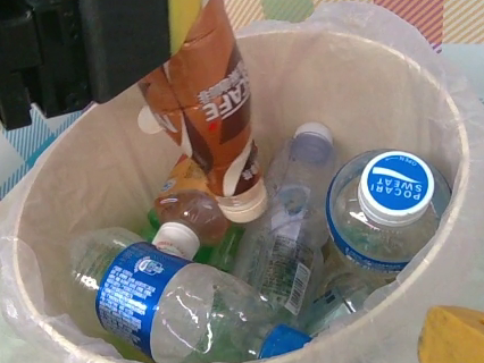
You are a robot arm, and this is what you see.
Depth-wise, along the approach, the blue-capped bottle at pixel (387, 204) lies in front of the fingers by 10 centimetres.
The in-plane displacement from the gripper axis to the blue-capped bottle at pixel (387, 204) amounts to 8 centimetres right and 3 centimetres down.
